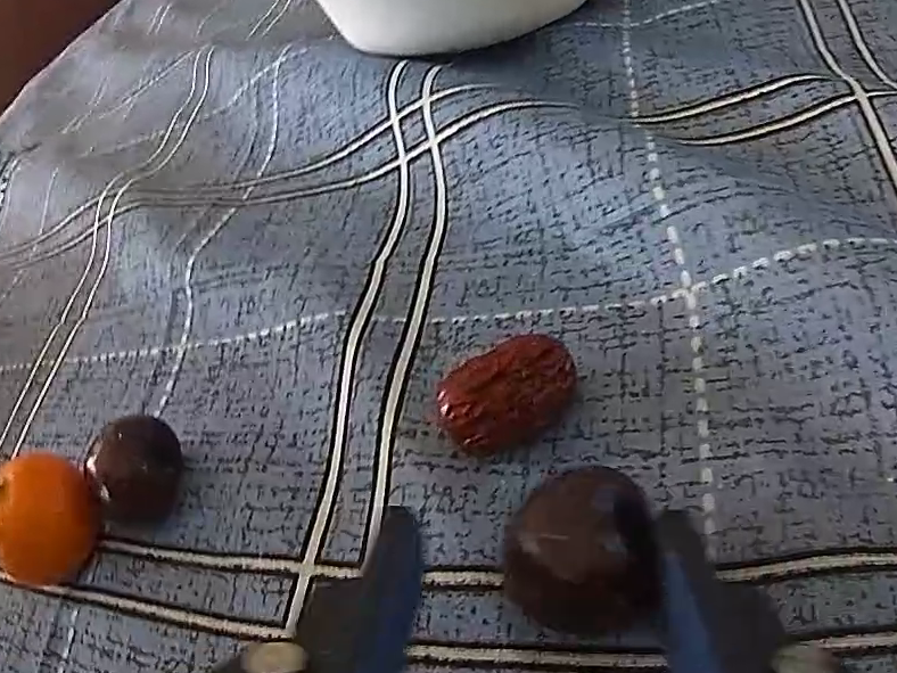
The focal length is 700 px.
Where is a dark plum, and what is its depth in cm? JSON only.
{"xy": [584, 563], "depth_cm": 10.9}
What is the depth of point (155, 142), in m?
0.310
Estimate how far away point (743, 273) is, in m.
0.150
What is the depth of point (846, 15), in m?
0.218
